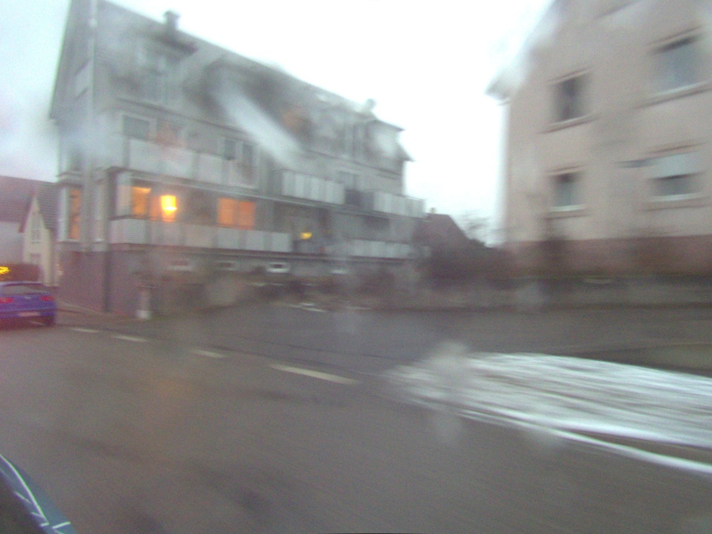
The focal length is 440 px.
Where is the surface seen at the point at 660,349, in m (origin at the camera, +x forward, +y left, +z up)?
(5.72, -4.05, -1.06)

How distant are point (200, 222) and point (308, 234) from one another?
645 cm

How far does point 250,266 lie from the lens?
796 inches

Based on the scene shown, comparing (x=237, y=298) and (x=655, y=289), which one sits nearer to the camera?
(x=655, y=289)

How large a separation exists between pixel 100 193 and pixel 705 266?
2075 cm

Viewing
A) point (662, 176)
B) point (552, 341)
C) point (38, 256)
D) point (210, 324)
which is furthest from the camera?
point (38, 256)

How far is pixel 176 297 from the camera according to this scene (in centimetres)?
1510

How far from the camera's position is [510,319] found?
32.1 feet

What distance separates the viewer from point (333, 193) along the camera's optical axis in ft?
80.5

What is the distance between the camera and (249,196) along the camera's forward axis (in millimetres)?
19806

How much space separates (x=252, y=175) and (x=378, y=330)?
1521cm

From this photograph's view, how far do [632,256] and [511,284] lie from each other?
10.7ft

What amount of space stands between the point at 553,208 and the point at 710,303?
5072 mm

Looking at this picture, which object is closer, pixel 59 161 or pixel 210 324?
pixel 210 324

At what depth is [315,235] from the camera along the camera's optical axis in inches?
1000

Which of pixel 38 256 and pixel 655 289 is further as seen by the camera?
pixel 38 256

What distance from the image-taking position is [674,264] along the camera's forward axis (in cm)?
945

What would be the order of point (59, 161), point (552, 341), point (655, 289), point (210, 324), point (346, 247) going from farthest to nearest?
point (346, 247), point (59, 161), point (210, 324), point (655, 289), point (552, 341)

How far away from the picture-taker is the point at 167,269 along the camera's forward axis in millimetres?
15965

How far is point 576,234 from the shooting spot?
1236 cm

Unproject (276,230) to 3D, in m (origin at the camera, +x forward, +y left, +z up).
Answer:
(23.54, 4.17, 1.84)

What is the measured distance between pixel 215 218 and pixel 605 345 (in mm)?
15945

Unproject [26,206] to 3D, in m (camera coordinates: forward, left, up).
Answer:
(34.87, 24.90, 4.43)
